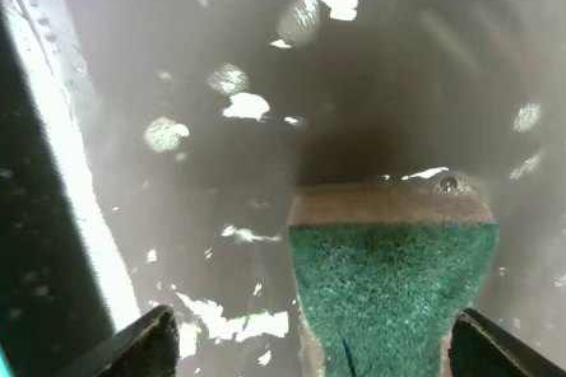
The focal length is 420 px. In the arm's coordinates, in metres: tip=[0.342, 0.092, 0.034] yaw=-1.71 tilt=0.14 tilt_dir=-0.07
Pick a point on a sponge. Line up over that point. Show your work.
Sponge: pixel (394, 245)
Where the gripper would land: (312, 299)
Offset right in the picture ≈ 0.020 m
Offset up in the picture ≈ 0.017 m
Picture right, in the arm's axes = (cos(yaw), sin(yaw)) = (cos(-1.71), sin(-1.71)) = (-0.139, -0.990)
Picture up, in the arm's axes = (-sin(yaw), cos(yaw)) = (0.990, -0.139)
Move = offset right × picture right + offset up × picture up = 0.020 × (-0.139, -0.990) + 0.017 × (0.990, -0.139) = (0.014, -0.022) m
Goal = tip + move = (0.342, 0.092) + (0.014, -0.022) = (0.356, 0.070) m
Distance to move = √(0.014² + (-0.022)²) = 0.026 m
Already lined up (within 0.02 m)? 0.026 ≥ 0.02, so no
